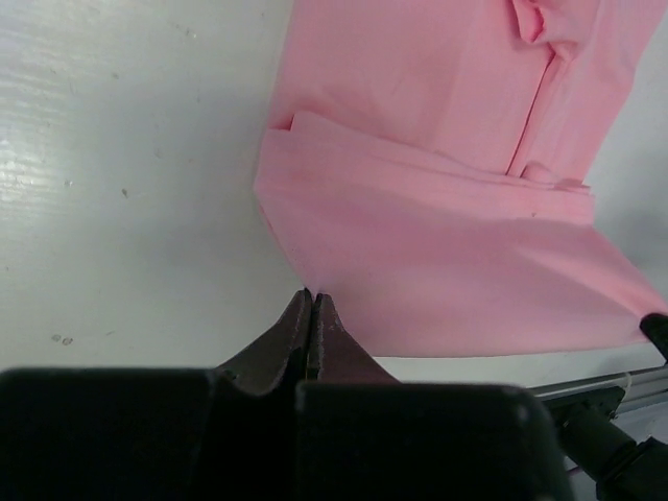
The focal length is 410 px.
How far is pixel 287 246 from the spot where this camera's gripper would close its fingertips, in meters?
0.076

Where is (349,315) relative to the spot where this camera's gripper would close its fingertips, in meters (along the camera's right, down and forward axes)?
(0.014, 0.014, 0.061)

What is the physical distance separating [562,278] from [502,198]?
67 mm

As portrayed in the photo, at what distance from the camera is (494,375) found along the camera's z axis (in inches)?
15.41

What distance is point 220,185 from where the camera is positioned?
0.207 meters

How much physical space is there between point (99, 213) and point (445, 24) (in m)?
0.201

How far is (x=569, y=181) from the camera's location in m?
0.314

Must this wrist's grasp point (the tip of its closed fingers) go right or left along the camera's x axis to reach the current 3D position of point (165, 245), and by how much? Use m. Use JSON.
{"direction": "left", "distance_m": 0.079}

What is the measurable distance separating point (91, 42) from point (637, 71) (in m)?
0.357

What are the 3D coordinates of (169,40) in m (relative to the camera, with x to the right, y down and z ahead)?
(-0.070, -0.091, 0.173)

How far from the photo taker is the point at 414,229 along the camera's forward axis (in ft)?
0.796

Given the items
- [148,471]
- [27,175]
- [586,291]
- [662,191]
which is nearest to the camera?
[148,471]

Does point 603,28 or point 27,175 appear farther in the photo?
point 603,28

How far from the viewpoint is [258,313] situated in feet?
0.814

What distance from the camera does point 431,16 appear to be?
0.701ft

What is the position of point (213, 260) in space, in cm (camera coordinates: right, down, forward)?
(-6.5, 0.4, 22.2)

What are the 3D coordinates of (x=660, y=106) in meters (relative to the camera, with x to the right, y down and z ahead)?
(0.268, -0.120, 0.331)

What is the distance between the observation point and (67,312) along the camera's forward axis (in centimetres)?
20.1

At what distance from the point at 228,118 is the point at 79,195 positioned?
0.076m

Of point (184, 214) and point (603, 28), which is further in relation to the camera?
point (603, 28)

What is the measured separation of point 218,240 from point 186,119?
0.208 ft

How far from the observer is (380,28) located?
206mm

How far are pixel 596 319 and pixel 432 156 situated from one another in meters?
0.155

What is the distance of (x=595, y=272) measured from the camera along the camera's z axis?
0.917ft

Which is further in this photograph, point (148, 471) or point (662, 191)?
point (662, 191)

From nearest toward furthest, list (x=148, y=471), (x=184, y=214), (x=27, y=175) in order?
1. (x=148, y=471)
2. (x=27, y=175)
3. (x=184, y=214)

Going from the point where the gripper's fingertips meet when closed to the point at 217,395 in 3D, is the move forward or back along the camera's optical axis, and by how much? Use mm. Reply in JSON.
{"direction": "back", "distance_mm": 111}
